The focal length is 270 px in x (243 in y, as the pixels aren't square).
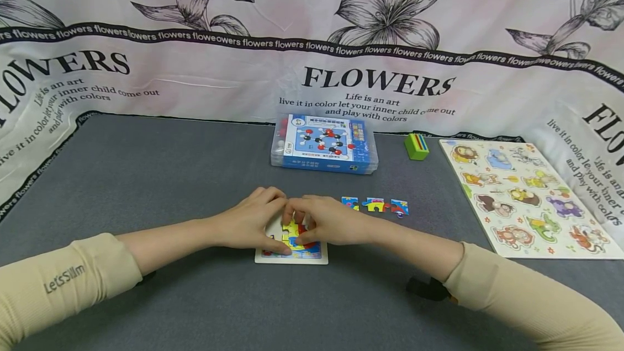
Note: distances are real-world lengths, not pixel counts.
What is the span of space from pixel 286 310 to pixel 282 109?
41.9cm

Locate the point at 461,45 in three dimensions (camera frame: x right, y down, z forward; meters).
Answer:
(0.262, -0.252, 0.493)

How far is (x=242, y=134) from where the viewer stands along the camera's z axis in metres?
0.571

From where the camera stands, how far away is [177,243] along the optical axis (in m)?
0.304

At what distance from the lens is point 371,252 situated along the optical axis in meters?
0.427

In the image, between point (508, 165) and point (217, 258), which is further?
point (508, 165)

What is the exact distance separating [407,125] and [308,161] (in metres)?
0.273

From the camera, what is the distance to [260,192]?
0.420 meters

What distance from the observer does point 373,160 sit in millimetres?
507

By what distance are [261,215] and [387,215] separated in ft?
0.744

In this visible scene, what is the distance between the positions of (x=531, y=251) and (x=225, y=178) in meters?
0.536

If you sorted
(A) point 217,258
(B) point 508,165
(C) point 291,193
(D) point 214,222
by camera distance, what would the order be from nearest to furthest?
(D) point 214,222 < (A) point 217,258 < (C) point 291,193 < (B) point 508,165

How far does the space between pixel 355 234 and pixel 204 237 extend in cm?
19.1

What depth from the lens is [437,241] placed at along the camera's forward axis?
323 mm

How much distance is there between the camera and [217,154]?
521mm

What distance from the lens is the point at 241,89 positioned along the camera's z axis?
0.536m

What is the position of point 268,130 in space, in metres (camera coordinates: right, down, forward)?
(-0.097, -0.112, 0.595)

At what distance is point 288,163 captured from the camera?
1.655ft

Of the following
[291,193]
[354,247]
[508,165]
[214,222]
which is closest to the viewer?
[214,222]

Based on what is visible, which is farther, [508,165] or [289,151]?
[508,165]

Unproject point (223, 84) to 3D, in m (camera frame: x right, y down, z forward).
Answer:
(-0.174, -0.200, 0.525)

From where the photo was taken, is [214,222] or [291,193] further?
[291,193]

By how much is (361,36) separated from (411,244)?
0.377 m
